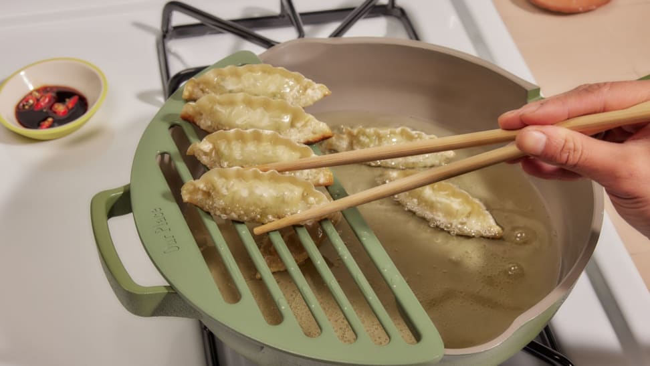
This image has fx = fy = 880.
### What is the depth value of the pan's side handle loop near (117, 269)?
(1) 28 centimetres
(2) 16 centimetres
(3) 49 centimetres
3

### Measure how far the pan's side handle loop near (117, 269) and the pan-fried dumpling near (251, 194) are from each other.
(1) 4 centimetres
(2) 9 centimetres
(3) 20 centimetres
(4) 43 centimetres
2

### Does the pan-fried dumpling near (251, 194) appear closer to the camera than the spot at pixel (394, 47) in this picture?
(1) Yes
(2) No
1

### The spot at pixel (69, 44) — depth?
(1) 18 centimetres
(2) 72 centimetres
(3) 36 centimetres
2

